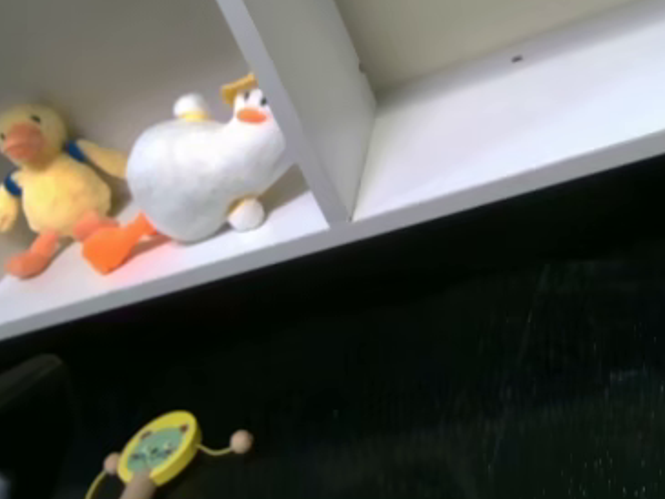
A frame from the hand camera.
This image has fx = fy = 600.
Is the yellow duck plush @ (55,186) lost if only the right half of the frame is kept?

yes

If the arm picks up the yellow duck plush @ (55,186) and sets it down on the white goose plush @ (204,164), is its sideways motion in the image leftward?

no

